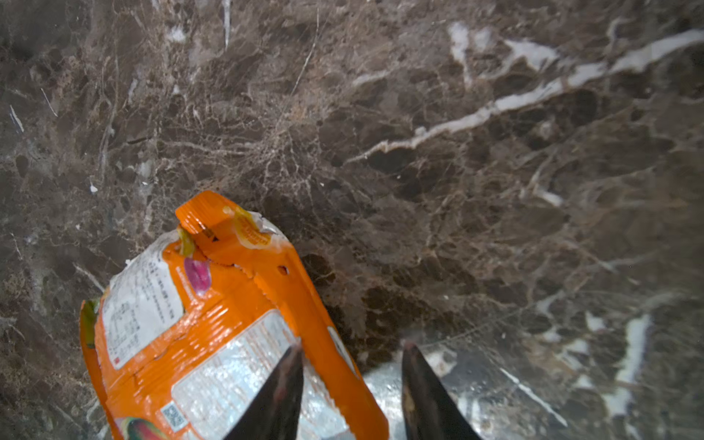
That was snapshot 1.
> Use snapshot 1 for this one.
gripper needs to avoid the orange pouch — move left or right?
right
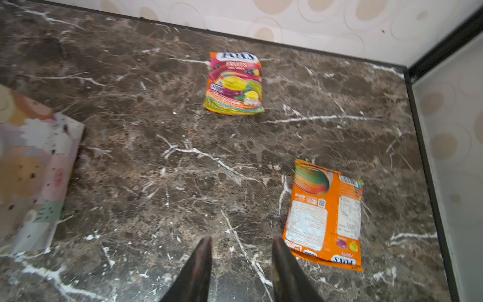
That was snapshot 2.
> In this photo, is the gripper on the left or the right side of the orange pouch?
left
